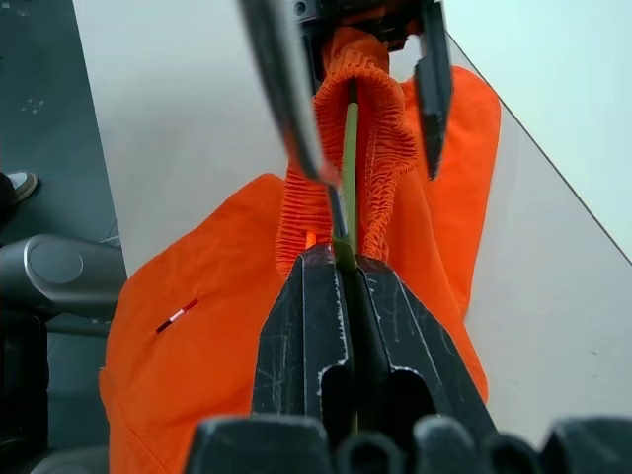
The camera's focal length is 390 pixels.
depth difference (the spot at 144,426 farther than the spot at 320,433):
181 millimeters
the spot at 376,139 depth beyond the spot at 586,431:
91 millimeters
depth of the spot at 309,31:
185 millimeters
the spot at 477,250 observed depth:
278 millimeters
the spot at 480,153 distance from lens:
303 millimeters
